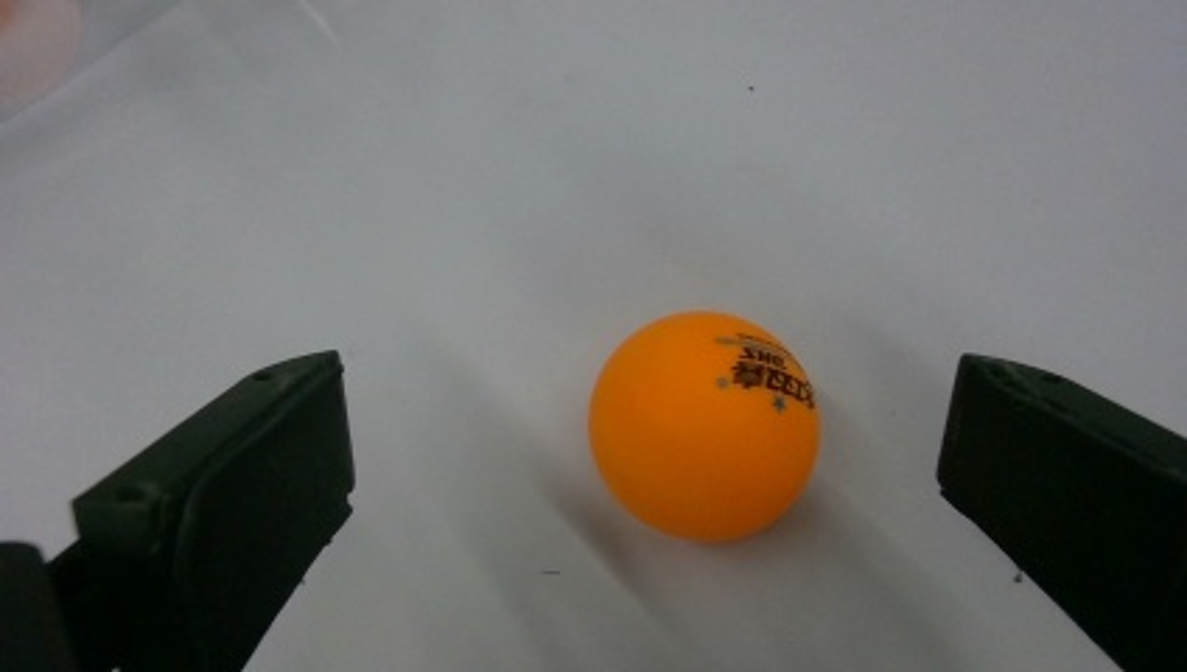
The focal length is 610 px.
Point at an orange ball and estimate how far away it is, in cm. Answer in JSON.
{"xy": [701, 421], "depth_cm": 9.0}
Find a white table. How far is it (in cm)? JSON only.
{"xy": [589, 169], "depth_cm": 15.6}
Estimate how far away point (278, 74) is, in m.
0.177
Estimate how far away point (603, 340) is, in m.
0.136
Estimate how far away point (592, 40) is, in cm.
17.6
